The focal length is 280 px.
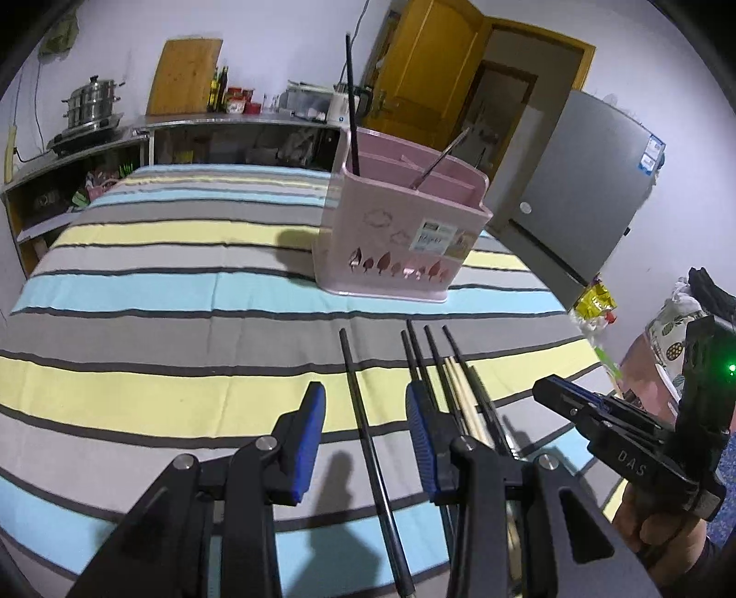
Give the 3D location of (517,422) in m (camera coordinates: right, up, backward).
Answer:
(0.134, -0.093, -0.209)

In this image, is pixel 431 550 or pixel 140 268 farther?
pixel 140 268

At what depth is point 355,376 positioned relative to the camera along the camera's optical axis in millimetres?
202

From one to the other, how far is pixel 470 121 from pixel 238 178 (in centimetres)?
382.2

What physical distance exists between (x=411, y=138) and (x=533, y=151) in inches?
62.68

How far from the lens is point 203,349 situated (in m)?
0.176

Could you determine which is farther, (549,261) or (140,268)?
(549,261)

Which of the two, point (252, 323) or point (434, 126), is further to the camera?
point (434, 126)

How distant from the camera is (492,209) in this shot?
109.44 inches

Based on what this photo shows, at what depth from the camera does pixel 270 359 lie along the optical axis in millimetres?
189

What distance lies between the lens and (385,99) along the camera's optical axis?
1.271 meters

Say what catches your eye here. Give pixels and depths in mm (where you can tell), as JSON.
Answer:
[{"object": "single black chopstick", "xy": [354, 382], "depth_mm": 197}, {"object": "grey fridge", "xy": [575, 206], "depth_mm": 878}, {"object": "striped table", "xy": [138, 285], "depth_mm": 190}, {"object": "pink utensil basket", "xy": [399, 230], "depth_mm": 231}, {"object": "steel pot", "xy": [92, 105]}]

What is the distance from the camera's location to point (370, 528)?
127mm

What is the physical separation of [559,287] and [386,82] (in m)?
1.402

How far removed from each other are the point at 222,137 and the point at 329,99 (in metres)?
0.600

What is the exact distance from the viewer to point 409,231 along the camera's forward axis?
0.234 m

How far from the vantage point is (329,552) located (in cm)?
11.0

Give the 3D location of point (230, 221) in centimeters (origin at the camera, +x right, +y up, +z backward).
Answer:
(-15.9, 11.3, -29.8)
